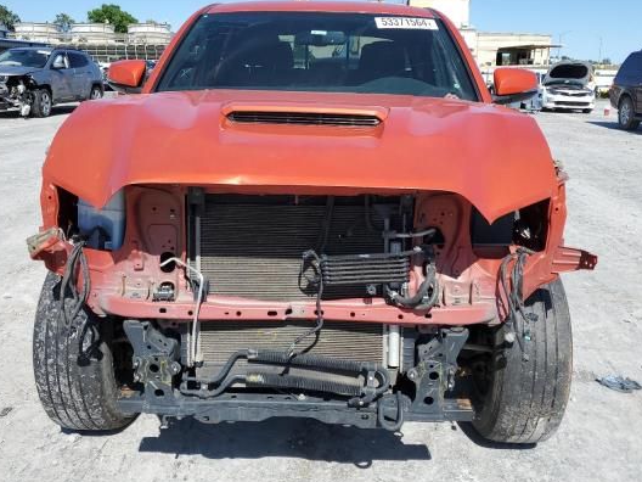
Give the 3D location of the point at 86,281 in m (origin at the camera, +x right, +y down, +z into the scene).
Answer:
(-0.88, 0.15, 2.49)

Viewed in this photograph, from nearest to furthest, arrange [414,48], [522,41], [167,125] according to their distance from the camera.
[167,125] < [414,48] < [522,41]

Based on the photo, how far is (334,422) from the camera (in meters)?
2.58

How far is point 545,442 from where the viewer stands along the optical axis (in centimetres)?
322

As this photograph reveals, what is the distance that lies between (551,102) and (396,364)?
22.4 metres

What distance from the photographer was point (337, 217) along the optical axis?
2.53 m

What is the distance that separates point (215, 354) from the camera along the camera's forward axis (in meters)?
2.66

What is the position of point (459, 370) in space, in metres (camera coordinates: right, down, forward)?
(0.60, 0.57, 2.94)

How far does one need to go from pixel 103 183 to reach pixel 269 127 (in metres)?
0.64

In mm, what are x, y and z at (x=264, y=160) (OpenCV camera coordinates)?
(-195, -278, 2288)

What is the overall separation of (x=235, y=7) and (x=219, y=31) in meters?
0.29

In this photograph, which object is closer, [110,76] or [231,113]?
[231,113]

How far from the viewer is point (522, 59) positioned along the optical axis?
38.6 m

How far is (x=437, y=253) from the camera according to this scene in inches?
100

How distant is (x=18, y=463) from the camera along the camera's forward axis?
2968 mm

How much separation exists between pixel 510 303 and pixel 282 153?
3.31 ft

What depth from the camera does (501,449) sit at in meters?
3.16

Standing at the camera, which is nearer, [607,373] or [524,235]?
[524,235]

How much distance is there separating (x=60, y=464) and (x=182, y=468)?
1.79ft

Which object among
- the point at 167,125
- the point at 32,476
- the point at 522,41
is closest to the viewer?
the point at 167,125

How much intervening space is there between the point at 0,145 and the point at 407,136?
11.5m

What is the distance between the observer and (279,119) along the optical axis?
2578 mm

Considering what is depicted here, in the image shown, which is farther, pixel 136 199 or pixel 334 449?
pixel 334 449
